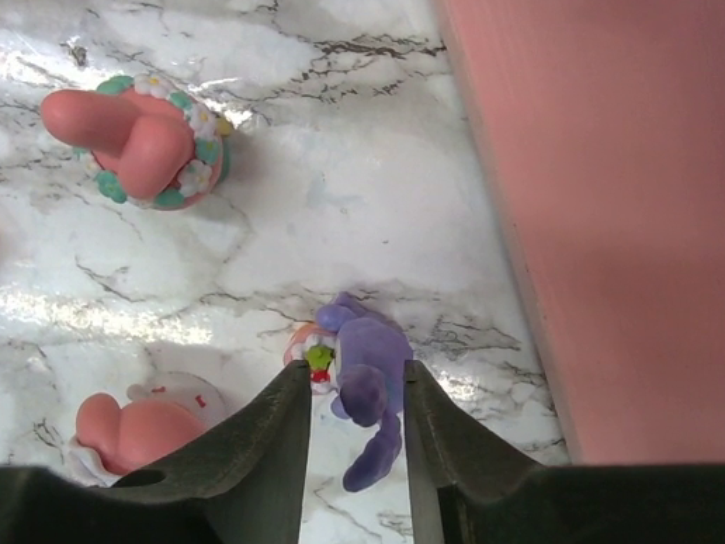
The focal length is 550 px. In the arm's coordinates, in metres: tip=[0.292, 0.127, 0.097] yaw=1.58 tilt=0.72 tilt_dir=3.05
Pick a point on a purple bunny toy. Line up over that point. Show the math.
Purple bunny toy: at (373, 352)
Going straight down, the gripper lands at: (351, 343)
Error right in the picture ≈ 0.007 m
Error up in the picture ≈ -0.002 m
Picture right, in the arm's axes = (cos(yaw), sin(yaw)) = (cos(1.58), sin(1.58)) = (-0.009, 1.000)
Picture up, in the arm's axes = (-sin(yaw), cos(yaw)) = (-1.000, -0.009)
Move = error right · picture right + error up · picture up = 0.007 · (-0.009, 1.000) + (-0.002) · (-1.000, -0.009) = (0.002, 0.007) m
Goal = tip + move = (0.292, 0.127) + (0.002, 0.007) = (0.294, 0.134) m
Length of the move = √(0.002² + 0.007²) = 0.007 m
Lined up before moving (within 0.02 m)? 0.007 < 0.02, so yes
